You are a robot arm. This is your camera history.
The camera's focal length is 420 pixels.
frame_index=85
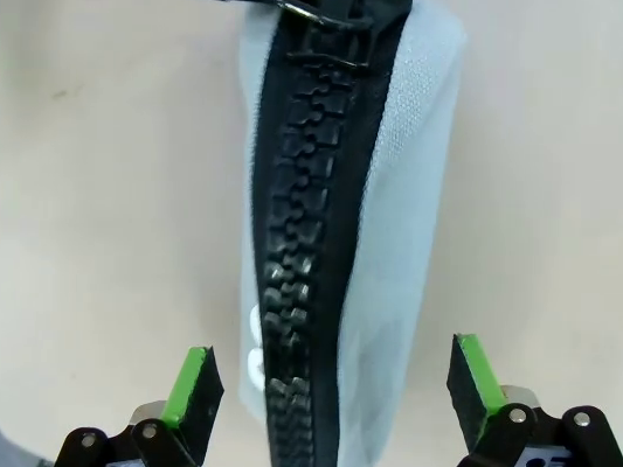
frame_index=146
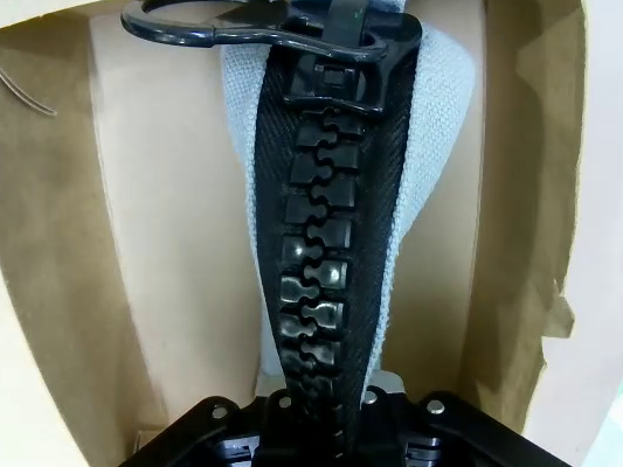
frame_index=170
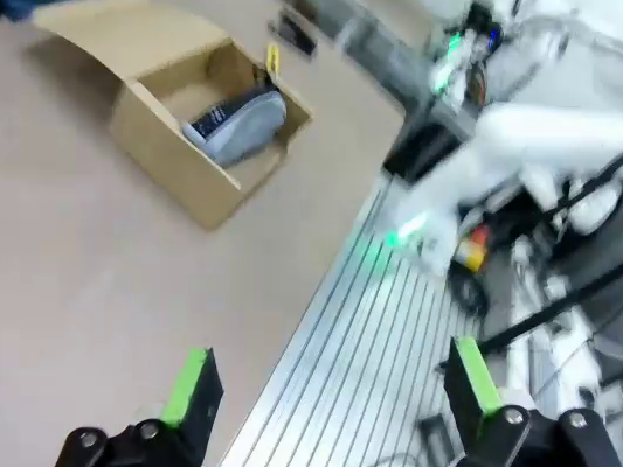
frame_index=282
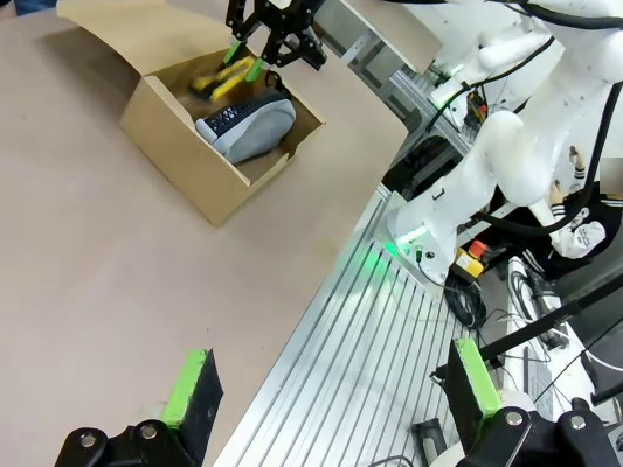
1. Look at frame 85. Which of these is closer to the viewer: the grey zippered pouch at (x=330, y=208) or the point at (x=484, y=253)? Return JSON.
{"value": "grey zippered pouch at (x=330, y=208)"}
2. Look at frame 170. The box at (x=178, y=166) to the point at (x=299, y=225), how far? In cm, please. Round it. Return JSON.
{"value_cm": 21}
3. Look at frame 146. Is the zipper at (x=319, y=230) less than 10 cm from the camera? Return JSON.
{"value": true}
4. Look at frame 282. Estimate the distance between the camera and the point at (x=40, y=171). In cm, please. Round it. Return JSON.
{"value_cm": 39}
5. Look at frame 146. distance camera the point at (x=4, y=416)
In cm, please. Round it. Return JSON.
{"value_cm": 14}
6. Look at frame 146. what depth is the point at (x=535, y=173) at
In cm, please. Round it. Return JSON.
{"value_cm": 14}
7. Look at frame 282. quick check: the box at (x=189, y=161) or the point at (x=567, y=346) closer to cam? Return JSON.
{"value": "box at (x=189, y=161)"}
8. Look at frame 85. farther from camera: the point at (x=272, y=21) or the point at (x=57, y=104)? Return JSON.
{"value": "point at (x=57, y=104)"}
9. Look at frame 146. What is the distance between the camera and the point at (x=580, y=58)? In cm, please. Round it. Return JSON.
{"value_cm": 10}
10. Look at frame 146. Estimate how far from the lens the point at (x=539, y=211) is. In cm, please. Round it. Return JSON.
{"value_cm": 14}
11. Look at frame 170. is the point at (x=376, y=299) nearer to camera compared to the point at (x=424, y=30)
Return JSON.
{"value": true}
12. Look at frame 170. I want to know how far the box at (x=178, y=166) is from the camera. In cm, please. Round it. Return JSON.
{"value_cm": 47}
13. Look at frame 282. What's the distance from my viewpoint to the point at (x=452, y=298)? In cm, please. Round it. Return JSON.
{"value_cm": 102}
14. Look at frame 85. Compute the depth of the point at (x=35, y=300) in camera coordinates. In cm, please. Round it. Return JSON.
{"value_cm": 24}
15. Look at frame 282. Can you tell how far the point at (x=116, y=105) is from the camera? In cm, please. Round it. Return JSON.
{"value_cm": 50}
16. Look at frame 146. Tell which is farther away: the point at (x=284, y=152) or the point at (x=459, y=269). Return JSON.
{"value": "point at (x=459, y=269)"}
